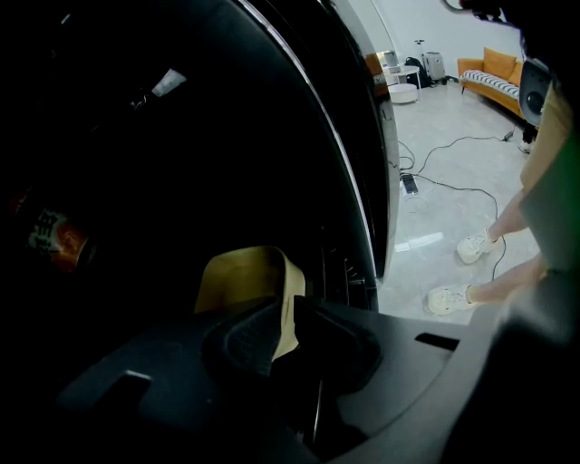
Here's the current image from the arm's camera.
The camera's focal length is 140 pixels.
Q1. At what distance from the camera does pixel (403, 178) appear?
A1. Approx. 97.8 cm.

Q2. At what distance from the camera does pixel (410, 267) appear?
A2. Approx. 70.5 cm.

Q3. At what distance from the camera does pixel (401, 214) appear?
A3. Approx. 89.9 cm.

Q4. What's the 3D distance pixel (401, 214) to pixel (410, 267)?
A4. Approx. 42.8 cm.

